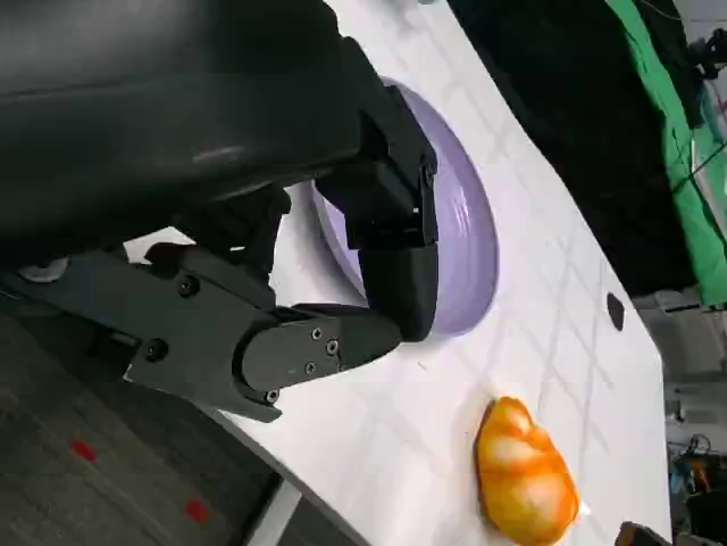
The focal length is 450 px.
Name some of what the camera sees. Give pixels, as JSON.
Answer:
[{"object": "lavender plate", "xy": [466, 228]}, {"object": "green cloth", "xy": [670, 137]}]

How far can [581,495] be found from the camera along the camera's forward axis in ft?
1.446

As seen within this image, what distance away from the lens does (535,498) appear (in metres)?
0.304

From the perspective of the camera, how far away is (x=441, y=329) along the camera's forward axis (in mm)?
320

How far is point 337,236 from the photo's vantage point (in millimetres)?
273
